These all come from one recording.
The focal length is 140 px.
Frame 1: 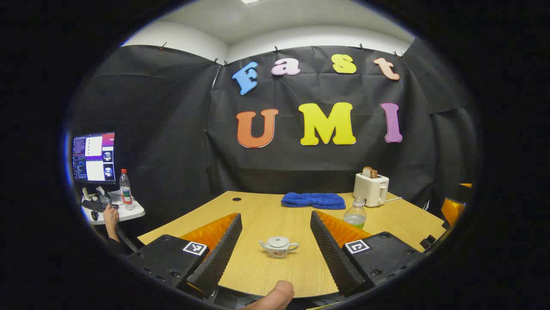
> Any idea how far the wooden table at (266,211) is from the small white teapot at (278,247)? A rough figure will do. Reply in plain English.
It comes to 349 mm.
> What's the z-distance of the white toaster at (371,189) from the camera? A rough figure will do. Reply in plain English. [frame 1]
Maybe 485 mm.
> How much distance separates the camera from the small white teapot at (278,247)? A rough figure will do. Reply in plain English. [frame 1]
Estimated at 252 mm.
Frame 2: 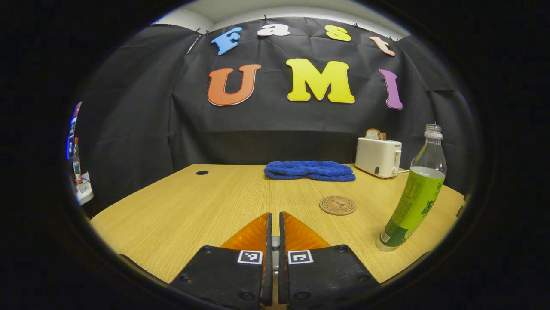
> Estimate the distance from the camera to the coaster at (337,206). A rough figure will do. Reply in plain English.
The camera is 263 mm from the coaster at (337,206).
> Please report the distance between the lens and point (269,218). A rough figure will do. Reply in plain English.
134 mm or so.
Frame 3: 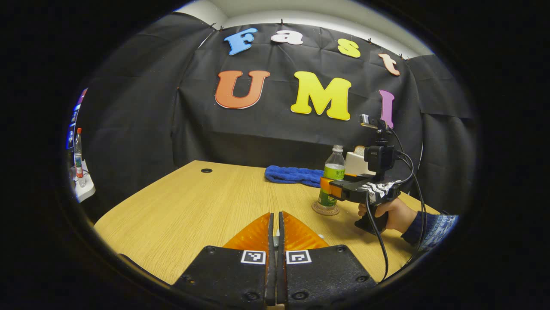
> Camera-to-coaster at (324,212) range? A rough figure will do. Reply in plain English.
335 mm or so.
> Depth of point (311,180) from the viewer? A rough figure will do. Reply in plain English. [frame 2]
That's 430 mm.
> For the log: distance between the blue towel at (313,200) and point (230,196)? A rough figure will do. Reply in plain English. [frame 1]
I'd say 488 mm.
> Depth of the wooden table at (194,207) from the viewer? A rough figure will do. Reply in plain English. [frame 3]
Depth: 286 mm.
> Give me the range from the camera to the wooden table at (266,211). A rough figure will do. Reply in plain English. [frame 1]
Approximately 594 mm.
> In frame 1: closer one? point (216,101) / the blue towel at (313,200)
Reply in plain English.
That would be the blue towel at (313,200).
